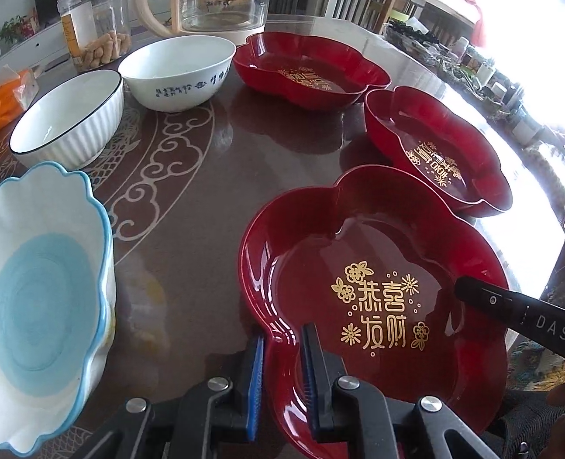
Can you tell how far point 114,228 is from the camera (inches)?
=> 6.4 inches.
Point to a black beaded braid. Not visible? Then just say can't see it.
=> can't see it
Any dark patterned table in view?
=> Yes.
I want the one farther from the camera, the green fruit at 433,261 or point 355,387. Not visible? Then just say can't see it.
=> can't see it
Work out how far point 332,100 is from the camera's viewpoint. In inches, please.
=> 8.8 inches.
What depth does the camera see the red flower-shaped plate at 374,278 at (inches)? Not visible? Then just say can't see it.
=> 6.3 inches.
